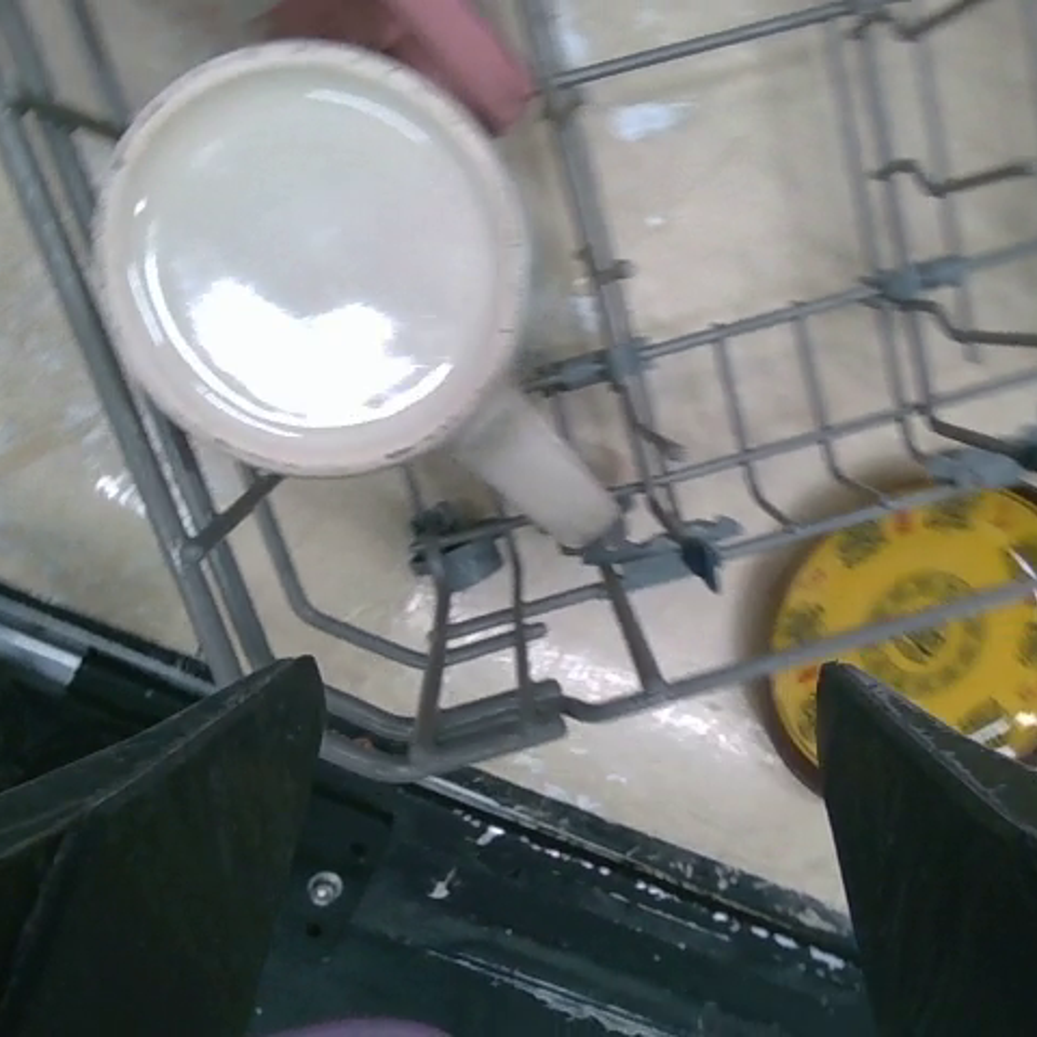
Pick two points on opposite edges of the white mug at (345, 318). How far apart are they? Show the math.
Physical span ≈ 7.1 cm
Edge pixels: (138, 384), (528, 261)
Span in pixels = √((528 − 138)² + (384 − 261)²) = 409 px
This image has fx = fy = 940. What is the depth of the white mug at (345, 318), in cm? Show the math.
Depth = focal length × physical span / span in pixels = 940 × 7.1 / 409 = 16.3 cm
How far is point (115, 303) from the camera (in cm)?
15.8
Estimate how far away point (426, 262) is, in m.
0.162
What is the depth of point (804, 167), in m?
0.337
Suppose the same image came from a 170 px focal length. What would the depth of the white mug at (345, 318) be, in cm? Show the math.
Depth = focal length × physical span / span in pixels = 170 × 7.1 / 409 = 3.0 cm
